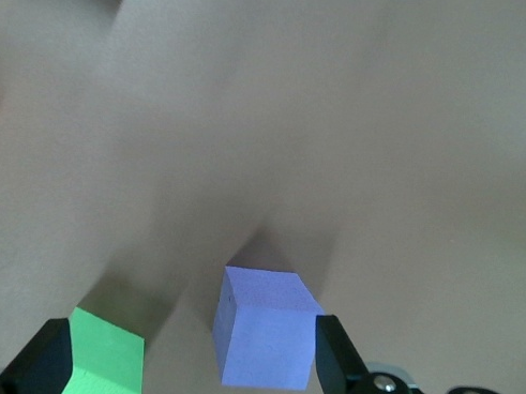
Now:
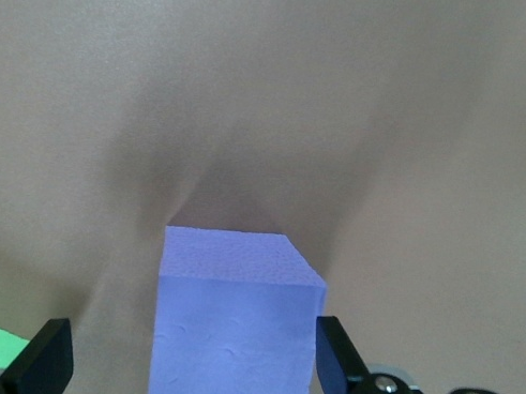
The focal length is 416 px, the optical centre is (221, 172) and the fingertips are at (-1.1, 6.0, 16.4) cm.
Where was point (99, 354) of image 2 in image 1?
[180, 344]
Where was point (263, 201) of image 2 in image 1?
[284, 252]
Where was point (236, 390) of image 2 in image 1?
[272, 367]
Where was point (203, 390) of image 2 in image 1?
[254, 366]
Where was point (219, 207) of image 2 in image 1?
[256, 254]
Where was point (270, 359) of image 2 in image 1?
[291, 351]
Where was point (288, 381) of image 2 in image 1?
[299, 363]
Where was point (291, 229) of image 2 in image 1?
[301, 269]
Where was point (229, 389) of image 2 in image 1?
[268, 366]
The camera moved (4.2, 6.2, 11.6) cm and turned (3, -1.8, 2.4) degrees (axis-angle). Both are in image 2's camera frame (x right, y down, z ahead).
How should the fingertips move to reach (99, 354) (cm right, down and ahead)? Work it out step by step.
Same point in image 1: (180, 344)
Lens distortion: small
With the camera's turn undone = (180, 344) rotated by (-3, 1.8, -2.4) degrees = (200, 371)
Disparity in x = 200 − 99 = 101 px
Pixels from centre = 200 − 221 = -21 px
Depth = (focal length × move right − pixels from centre × move ahead) ÷ disparity = (416 × 4.2 − (-21) × 11.6) ÷ 101 = (1747.2 − (-243.6)) ÷ 101 = 1990.8 ÷ 101 = 19.7 cm
Right of the camera = (x − centre x) × depth ÷ focal length = (99 − 221) × 19.7 ÷ 416 = -5.8 cm
Down from the camera = (y − centre y) × depth ÷ focal length = (354 − 172) × 19.7 ÷ 416 = 8.6 cm
Offset = (right, down, depth) − fingertips = (-5.8, 8.6, 19.7) − (-1.1, 6.0, 16.4) = (-4.7, 2.6, 3.3) cm
Would the fingertips close on that exact spot? no
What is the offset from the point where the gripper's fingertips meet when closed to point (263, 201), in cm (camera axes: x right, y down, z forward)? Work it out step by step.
Same point in image 1: (284, 252)
Lens distortion: small
With the camera's turn undone = (284, 252) rotated by (-3, 1.8, -2.4) degrees = (302, 272)
Disparity in y = 272 − 201 = 71 px
Pixels from centre = 272 − 172 = 100 px
Depth = (focal length × move down − pixels from centre × move ahead) ÷ disparity = (416 × 6.2 − 100 × 11.6) ÷ 71 = (2579.2 − 1160) ÷ 71 = 1419.2 ÷ 71 = 20.0 cm
Right of the camera = (x − centre x) × depth ÷ focal length = (263 − 221) × 20.0 ÷ 416 = 2.0 cm
Down from the camera = (y − centre y) × depth ÷ focal length = (201 − 172) × 20.0 ÷ 416 = 1.4 cm
Offset = (right, down, depth) − fingertips = (2.0, 1.4, 20.0) − (-1.1, 6.0, 16.4) = (3.1, -4.6, 3.6) cm
Would the fingertips close on that exact spot? no
